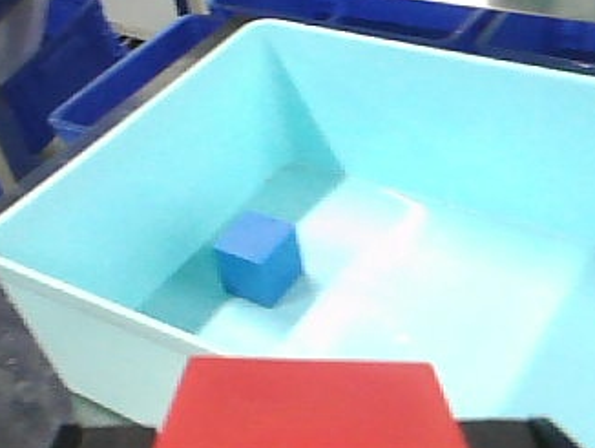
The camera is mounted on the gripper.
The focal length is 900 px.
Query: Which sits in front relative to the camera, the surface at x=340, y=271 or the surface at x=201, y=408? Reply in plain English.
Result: The surface at x=201, y=408 is in front.
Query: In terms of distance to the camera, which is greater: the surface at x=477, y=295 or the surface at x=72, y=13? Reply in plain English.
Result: The surface at x=72, y=13 sits farther back.
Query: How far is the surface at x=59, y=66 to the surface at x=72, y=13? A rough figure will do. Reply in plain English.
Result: Just about 10 centimeters.
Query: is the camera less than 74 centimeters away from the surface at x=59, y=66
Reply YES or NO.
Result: NO
